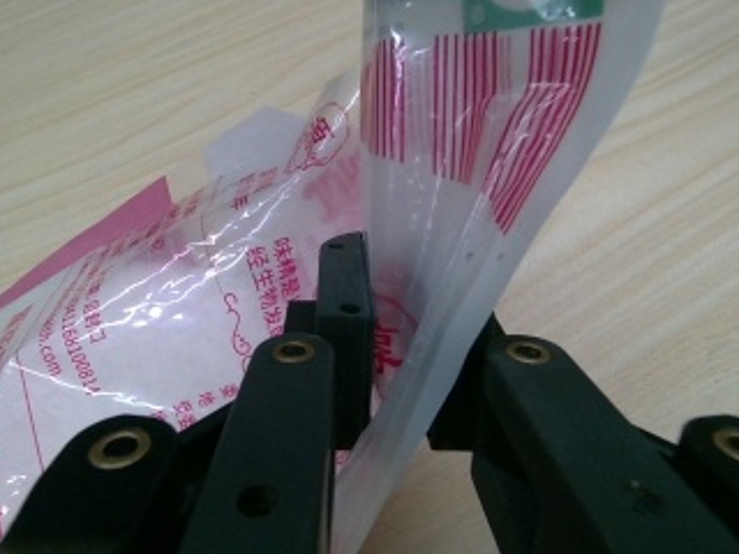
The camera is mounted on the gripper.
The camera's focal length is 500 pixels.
Can you tell how far the point at 317,88 is from the camera?
~21.8 cm

How far off is the point at 102,349 from the pouch seen at 208,278?
~3.3 cm

What's the distance to the pouch seen at 208,278 from the camera position?
~14.2 cm

Please determine how far apart the point at 566,289 and the point at 469,402 are.
~8.0 cm

